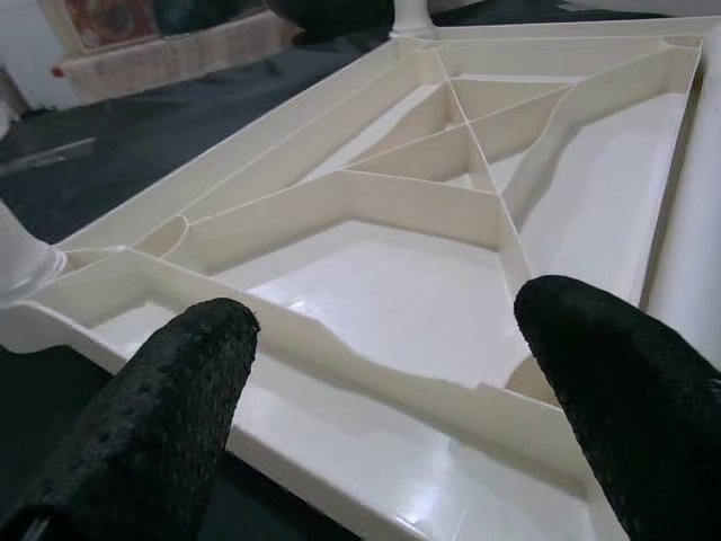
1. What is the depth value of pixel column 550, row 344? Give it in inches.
3.6 inches
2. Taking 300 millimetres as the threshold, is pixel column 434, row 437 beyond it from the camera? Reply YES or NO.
NO
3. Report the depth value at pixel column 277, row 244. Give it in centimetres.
24.4 centimetres
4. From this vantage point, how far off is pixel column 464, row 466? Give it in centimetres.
13.6 centimetres
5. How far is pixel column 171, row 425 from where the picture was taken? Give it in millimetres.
65 millimetres
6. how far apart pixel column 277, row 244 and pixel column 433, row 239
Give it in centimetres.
8.2 centimetres
